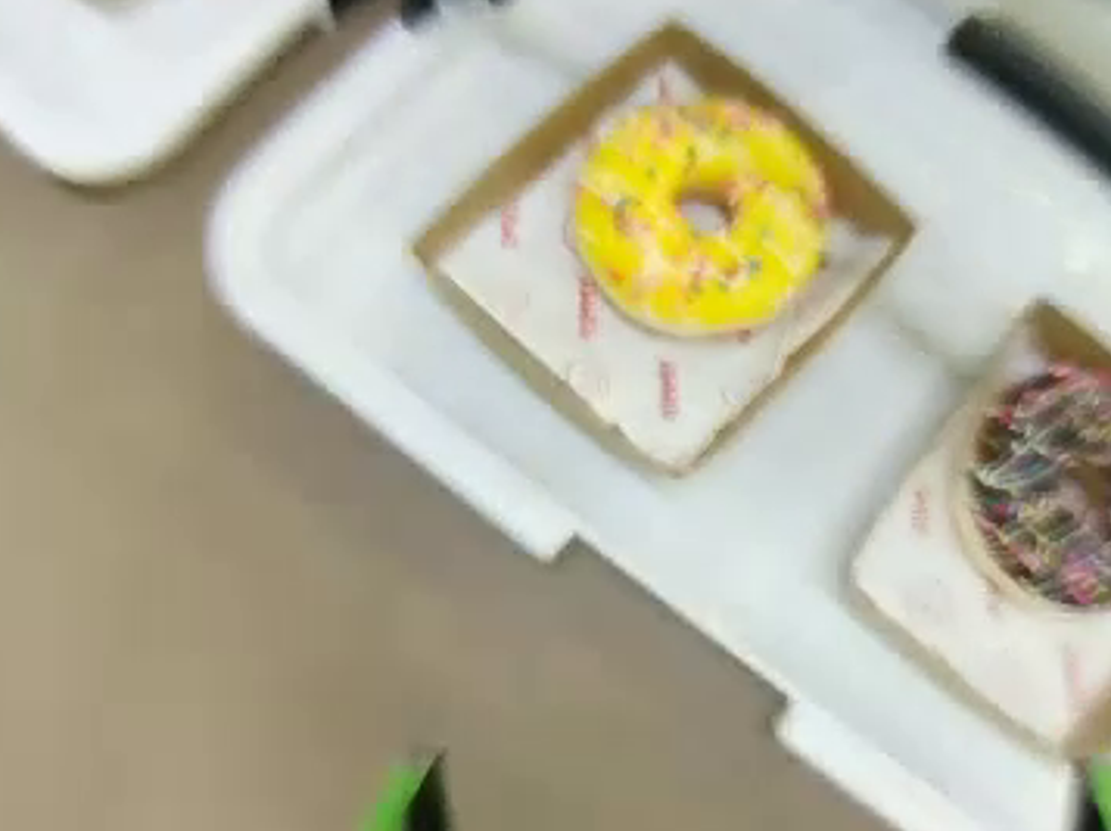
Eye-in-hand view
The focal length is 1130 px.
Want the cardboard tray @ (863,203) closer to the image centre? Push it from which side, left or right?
right

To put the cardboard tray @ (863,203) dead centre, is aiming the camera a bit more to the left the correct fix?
no

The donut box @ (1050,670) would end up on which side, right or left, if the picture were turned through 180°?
left

